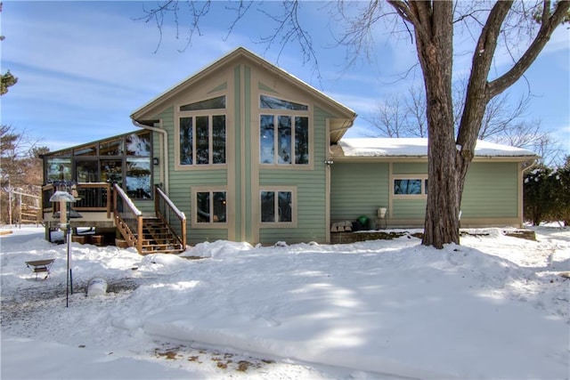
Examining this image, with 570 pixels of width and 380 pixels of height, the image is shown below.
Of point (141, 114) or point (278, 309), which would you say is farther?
point (141, 114)

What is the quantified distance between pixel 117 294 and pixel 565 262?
24.8 ft

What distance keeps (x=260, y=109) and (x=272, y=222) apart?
3672 mm

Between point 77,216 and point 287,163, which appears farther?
point 287,163

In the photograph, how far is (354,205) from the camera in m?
12.1

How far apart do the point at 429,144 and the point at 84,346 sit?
6.50 metres

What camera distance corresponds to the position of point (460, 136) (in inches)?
268

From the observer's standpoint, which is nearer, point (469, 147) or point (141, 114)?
point (469, 147)

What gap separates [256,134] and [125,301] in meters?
6.99

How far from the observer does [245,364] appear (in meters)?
2.92

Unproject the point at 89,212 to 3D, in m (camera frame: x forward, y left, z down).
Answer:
(9.98, 5.93, 0.68)

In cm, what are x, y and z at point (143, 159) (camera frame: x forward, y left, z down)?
(1102, 473, -101)

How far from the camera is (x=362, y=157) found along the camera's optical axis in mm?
11594

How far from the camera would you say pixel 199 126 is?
10.8 meters

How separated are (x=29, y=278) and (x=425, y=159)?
11.7 m

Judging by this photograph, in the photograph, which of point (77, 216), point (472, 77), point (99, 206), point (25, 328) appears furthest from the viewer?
point (99, 206)

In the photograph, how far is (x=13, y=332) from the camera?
12.3 feet

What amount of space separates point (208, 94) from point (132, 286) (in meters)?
6.99

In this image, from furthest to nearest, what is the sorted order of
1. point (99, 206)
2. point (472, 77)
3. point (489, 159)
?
1. point (489, 159)
2. point (99, 206)
3. point (472, 77)

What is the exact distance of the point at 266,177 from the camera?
10.7 meters

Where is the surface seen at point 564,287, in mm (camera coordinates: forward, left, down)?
(4352, -3690, 1283)

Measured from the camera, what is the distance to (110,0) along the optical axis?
7703 mm

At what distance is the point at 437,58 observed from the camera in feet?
21.2
